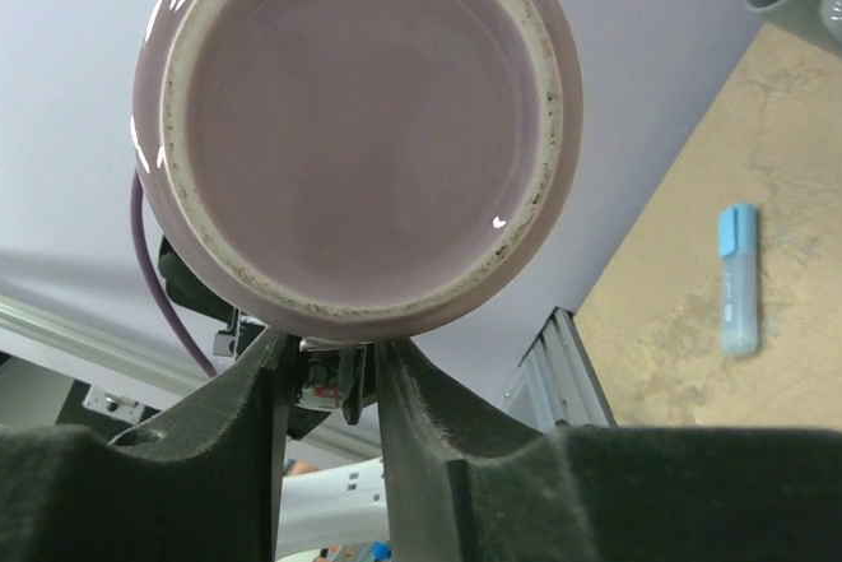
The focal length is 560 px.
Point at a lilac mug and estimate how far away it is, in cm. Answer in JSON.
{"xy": [357, 121], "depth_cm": 10.2}
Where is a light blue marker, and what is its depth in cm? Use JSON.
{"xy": [739, 242], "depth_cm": 39.2}
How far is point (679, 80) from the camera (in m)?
0.530
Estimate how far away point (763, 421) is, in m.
0.335
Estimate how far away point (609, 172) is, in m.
0.582
